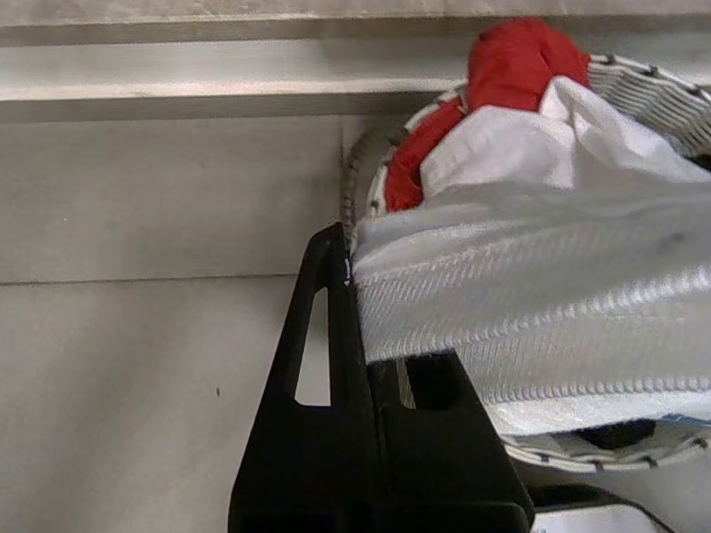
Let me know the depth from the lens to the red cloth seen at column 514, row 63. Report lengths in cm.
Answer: It's 48.2cm away.
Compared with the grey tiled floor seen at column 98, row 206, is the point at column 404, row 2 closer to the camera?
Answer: Yes
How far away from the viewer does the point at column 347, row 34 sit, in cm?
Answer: Approximately 60.7cm.
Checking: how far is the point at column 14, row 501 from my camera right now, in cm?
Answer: It's roughly 67.9cm from the lens.
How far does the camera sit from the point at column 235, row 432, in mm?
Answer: It's roughly 725mm from the lens.
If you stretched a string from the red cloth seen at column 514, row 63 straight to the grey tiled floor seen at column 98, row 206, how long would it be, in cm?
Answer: It comes to 58.3cm.
